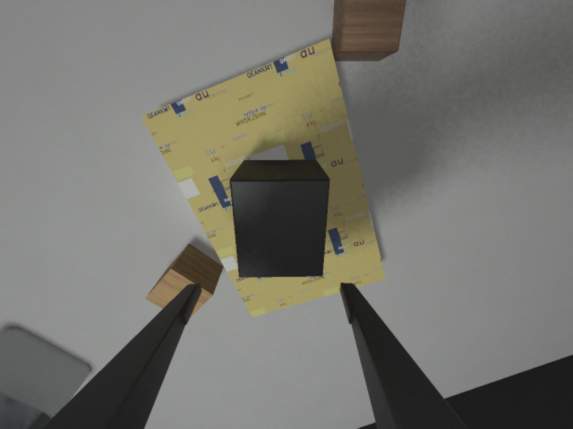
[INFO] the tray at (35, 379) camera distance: 22.8 cm.
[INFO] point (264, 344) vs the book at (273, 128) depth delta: 10.8 cm.
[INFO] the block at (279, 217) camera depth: 12.1 cm.
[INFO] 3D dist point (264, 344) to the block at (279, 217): 19.8 cm.
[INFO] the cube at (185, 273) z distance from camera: 18.2 cm.
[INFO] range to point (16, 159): 17.9 cm.
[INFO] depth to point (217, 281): 20.0 cm.
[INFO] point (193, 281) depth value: 18.2 cm.
